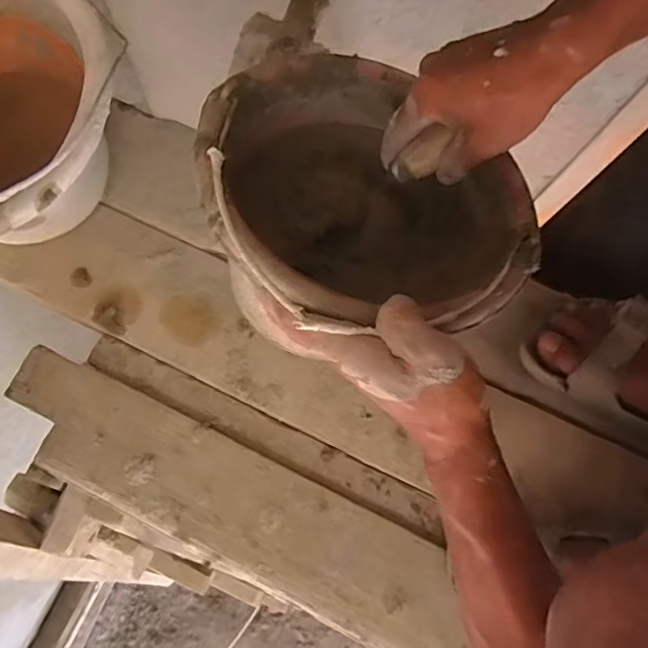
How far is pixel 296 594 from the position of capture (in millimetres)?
493

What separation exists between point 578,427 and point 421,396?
30.3cm

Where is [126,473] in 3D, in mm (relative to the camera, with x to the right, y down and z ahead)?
(-174, 132, 505)

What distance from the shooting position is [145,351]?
544 mm

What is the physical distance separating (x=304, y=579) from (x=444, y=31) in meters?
0.656

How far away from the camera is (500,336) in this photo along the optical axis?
571 millimetres

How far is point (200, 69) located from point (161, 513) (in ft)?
2.630

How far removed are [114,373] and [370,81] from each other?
1.139 feet

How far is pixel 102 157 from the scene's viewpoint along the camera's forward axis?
0.580m

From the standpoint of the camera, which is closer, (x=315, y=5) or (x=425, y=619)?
(x=425, y=619)

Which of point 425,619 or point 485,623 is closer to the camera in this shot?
point 485,623

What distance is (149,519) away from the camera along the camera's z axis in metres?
0.499

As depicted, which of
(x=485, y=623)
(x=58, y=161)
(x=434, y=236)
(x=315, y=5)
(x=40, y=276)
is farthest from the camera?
(x=315, y=5)

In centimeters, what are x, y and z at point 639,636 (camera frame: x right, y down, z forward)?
(8.4, 8.3, 16.3)

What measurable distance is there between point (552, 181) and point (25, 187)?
0.787 metres

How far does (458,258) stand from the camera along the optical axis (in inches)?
18.01

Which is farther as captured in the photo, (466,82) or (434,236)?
(434,236)

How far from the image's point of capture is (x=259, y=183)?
42.2 cm

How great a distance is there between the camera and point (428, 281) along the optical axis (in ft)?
1.477

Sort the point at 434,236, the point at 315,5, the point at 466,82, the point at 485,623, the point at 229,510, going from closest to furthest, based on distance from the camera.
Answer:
the point at 485,623
the point at 466,82
the point at 434,236
the point at 229,510
the point at 315,5

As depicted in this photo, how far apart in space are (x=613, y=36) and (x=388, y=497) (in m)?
0.387

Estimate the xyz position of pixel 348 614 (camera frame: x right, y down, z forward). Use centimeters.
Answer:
(1.9, 24.0, 49.2)

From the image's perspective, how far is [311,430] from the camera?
52.8 cm
